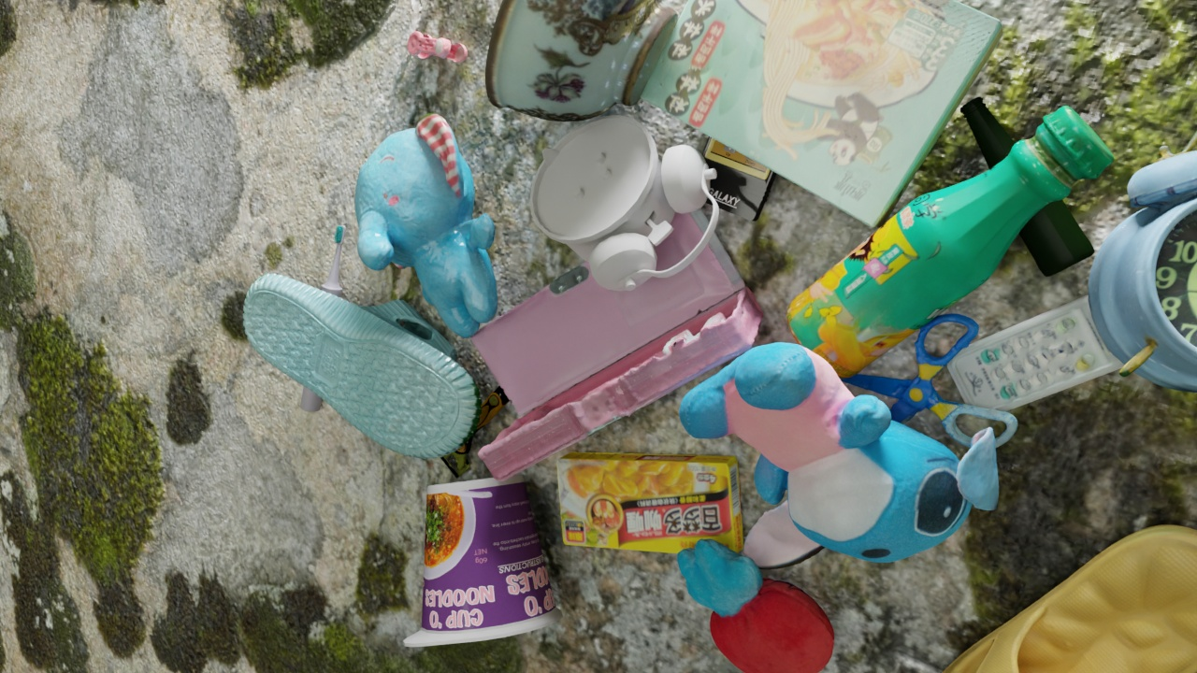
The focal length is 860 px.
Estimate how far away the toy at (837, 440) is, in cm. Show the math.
Edge pixels: (688, 432), (994, 432)
Physical span across the line of sight ≈ 20.5 cm
Span in pixels = 994 - 688 = 306 px
Depth = focal length × physical span / span in pixels = 860 × 20.5 / 306 = 57.6 cm
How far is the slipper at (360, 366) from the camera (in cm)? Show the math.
Edge pixels: (256, 278), (469, 436)
Physical span across the line of sight ≈ 24.2 cm
Span in pixels = √((469 - 256)² + (436 - 278)²) = 265 px
Depth = focal length × physical span / span in pixels = 860 × 24.2 / 265 = 78.5 cm
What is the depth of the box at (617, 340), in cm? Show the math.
Edge pixels: (478, 453), (757, 303)
Physical span across the line of sight ≈ 24.1 cm
Span in pixels = √((757 - 478)² + (453 - 303)²) = 317 px
Depth = focal length × physical span / span in pixels = 860 × 24.1 / 317 = 65.4 cm
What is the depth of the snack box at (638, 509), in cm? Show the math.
Edge pixels: (558, 500), (740, 505)
Physical span across the line of sight ≈ 14.8 cm
Span in pixels = √((740 - 558)² + (505 - 500)²) = 182 px
Depth = focal length × physical span / span in pixels = 860 × 14.8 / 182 = 69.9 cm
